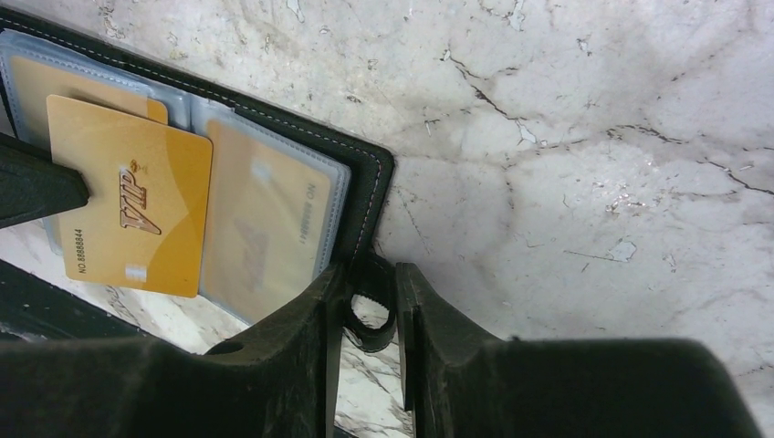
Which direction in the image, down or up, should the gold credit card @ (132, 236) be moved toward the card holder @ (369, 160)?
up

quick one: does the gold credit card move right or left to get to the card holder @ (369, 160)?
right

